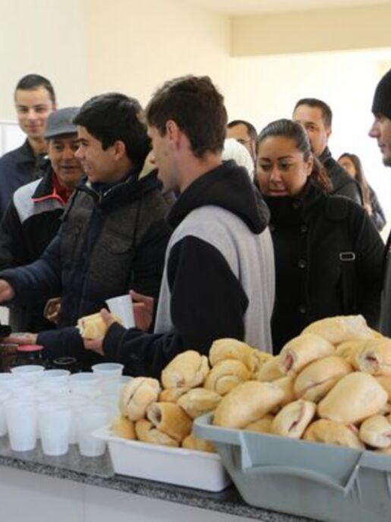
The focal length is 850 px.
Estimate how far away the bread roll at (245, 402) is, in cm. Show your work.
Edge pixels: (213, 424), (280, 386)
Actual size ≈ 9.5 cm
Apparent size = √((280 − 213)² + (424 − 386)²) = 77 px
Distance from the camera = focal length × actual size ÷ apparent size = 850 × 9.5 ÷ 77 = 104.9 cm
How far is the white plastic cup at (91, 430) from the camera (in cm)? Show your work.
Edge pixels: (94, 405), (89, 457)
Actual size ≈ 7.7 cm
Apparent size = √((94 − 89)² + (457 − 405)²) = 52 px
Distance from the camera = focal length × actual size ÷ apparent size = 850 × 7.7 ÷ 52 = 125.9 cm
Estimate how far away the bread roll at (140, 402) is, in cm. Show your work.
Edge pixels: (137, 377), (137, 420)
Actual size ≈ 5.9 cm
Apparent size = 420 − 377 = 43 px
Distance from the camera = focal length × actual size ÷ apparent size = 850 × 5.9 ÷ 43 = 116.6 cm
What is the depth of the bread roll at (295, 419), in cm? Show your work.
Edge pixels: (306, 400), (281, 436)
Actual size ≈ 5.2 cm
Apparent size = √((306 − 281)² + (436 − 400)²) = 44 px
Distance from the camera = focal length × actual size ÷ apparent size = 850 × 5.2 ÷ 44 = 100.5 cm
